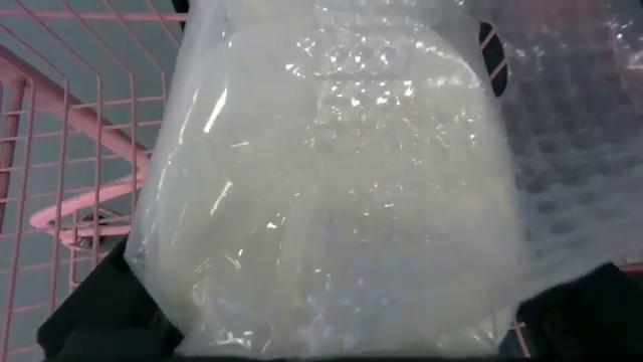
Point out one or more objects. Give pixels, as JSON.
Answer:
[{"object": "plastic bag", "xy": [332, 181]}]

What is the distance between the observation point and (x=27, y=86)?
0.28 meters

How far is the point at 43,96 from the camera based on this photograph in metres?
0.29

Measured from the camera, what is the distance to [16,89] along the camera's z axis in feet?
0.89
